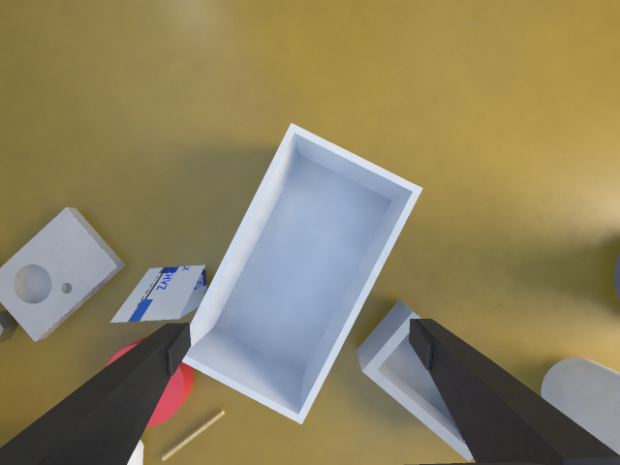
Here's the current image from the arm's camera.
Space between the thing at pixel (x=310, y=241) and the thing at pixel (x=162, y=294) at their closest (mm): 11
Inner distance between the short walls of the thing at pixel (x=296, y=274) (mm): 168
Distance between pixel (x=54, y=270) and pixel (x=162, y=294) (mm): 109
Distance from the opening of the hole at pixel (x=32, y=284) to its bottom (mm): 10
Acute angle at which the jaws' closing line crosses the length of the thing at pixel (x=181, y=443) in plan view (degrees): 38
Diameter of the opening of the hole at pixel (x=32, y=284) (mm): 34
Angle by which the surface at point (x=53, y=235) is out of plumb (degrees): 90
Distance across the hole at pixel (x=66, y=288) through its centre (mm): 9
